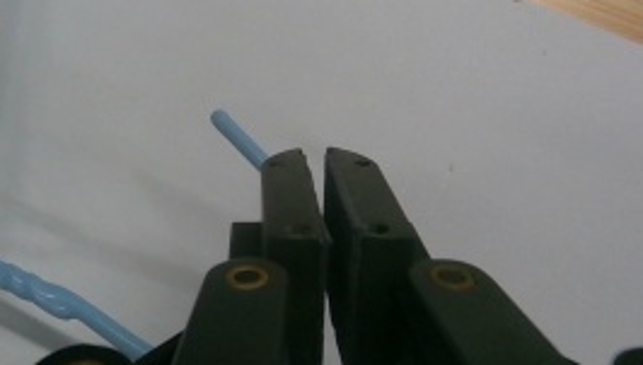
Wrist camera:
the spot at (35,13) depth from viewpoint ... 18.0 cm
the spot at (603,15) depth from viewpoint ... 25.1 cm
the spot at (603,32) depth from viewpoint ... 21.4 cm
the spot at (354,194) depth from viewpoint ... 8.9 cm
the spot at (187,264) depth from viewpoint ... 14.9 cm
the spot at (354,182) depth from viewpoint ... 9.3 cm
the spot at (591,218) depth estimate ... 17.7 cm
